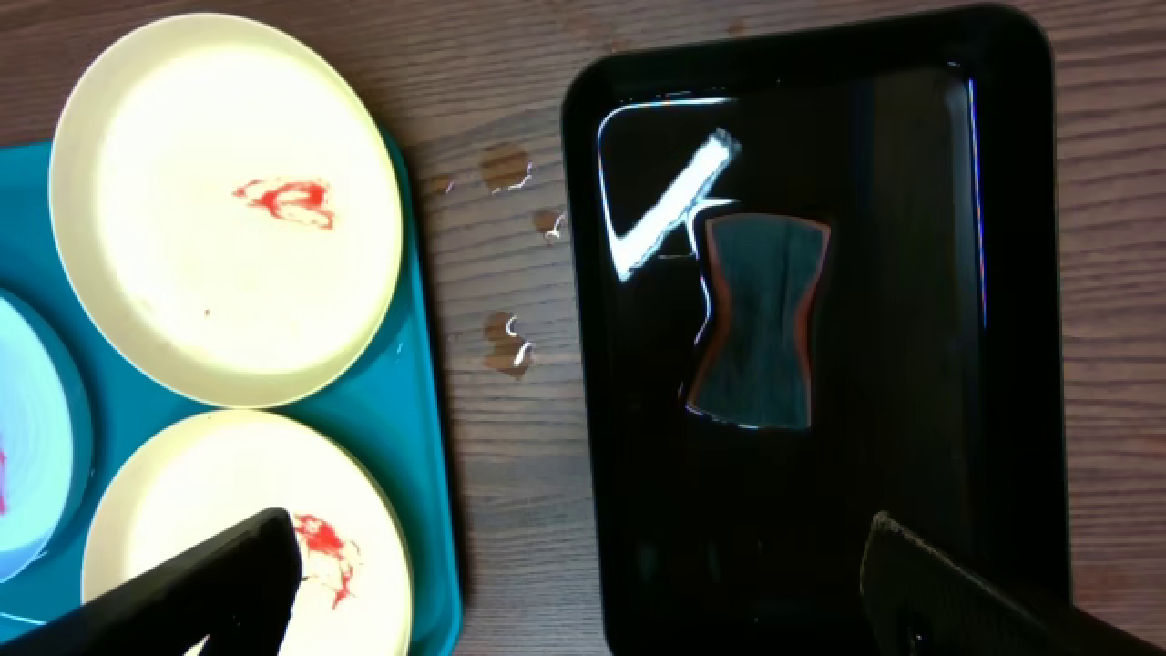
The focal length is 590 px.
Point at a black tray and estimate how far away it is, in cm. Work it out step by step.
Location: (1021, 219)
Edge pixels: (584, 358), (1059, 317)
Apparent span = √((1059 - 584)² + (358 - 317)²) = 477 px
Physical span ≈ 19.4 cm
Depth = focal length · physical span / apparent span = 590 · 19.4 / 477 = 24.0 cm
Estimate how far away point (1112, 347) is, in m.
0.256
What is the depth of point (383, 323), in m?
0.299
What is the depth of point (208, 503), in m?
0.320
